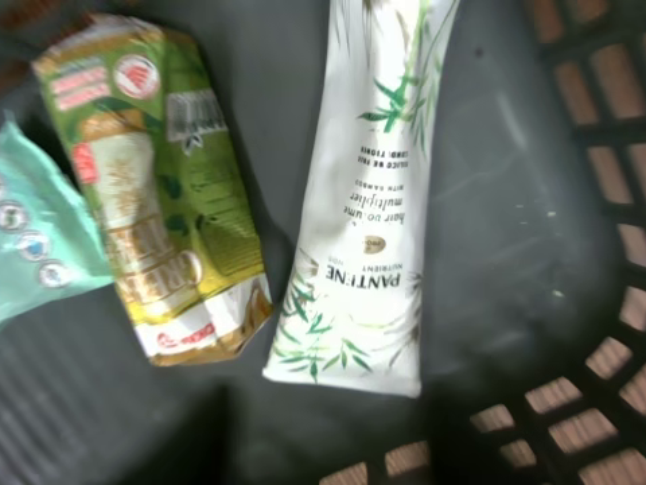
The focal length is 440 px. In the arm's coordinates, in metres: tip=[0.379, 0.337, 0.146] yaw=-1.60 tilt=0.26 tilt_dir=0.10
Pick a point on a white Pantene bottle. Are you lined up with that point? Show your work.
White Pantene bottle: at (350, 317)
Going straight down, the gripper lands at: (326, 282)
Error right in the picture ≈ 0.010 m
Error up in the picture ≈ -0.016 m
Picture right, in the arm's axes = (cos(yaw), sin(yaw)) = (cos(-1.60), sin(-1.60)) = (-0.029, -1.000)
Picture up, in the arm's axes = (-sin(yaw), cos(yaw)) = (1.000, -0.029)
Move = error right × picture right + error up × picture up = 0.010 × (-0.029, -1.000) + (-0.016) × (1.000, -0.029) = (-0.016, -0.010) m
New position = tip + move = (0.379, 0.337) + (-0.016, -0.010) = (0.363, 0.327) m
Distance to move = √((-0.016)² + (-0.010)²) = 0.019 m
Lined up (within 0.02 m)? 0.019 < 0.02, so yes
